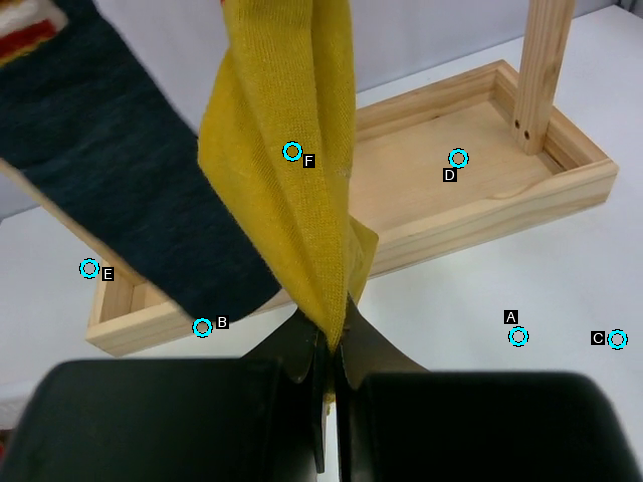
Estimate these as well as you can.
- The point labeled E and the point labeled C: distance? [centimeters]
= 62.8
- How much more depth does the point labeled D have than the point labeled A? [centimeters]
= 14.8
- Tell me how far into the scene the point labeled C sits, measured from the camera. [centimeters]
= 32.7
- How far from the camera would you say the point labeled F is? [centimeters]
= 9.7
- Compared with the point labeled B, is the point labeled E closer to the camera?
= no
